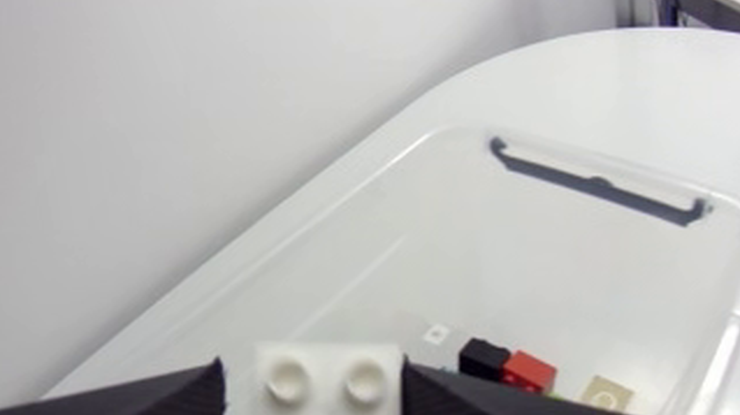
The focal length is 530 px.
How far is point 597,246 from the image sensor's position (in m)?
0.260

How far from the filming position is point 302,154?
2.043ft

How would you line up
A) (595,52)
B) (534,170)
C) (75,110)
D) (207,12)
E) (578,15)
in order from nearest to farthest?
(534,170), (75,110), (207,12), (595,52), (578,15)

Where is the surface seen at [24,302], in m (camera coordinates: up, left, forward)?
(-0.085, 0.316, 0.402)

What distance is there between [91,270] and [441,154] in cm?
36.0

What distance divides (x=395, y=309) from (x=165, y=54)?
0.339 metres

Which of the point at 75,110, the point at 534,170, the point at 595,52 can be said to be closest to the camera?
the point at 534,170

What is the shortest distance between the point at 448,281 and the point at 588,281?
0.280 feet

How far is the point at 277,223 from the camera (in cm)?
56.7

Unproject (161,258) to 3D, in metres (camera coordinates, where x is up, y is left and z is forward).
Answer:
(-0.052, 0.215, 0.511)

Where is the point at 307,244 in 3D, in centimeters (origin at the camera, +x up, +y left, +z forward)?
(-1.7, 2.9, 23.9)

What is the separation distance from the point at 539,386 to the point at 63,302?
42.0 cm

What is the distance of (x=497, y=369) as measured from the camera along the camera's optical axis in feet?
1.041

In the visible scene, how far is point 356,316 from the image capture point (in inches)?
10.66

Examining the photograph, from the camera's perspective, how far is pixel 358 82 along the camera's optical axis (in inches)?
26.17

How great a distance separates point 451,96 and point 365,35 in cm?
15.6

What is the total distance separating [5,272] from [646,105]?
2.434 ft

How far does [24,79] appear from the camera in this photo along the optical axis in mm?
363

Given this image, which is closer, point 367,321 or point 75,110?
point 367,321

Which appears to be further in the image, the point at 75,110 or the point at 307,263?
the point at 75,110

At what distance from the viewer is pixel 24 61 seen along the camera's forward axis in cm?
35.9

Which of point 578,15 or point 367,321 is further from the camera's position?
point 578,15

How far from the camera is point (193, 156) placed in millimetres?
513
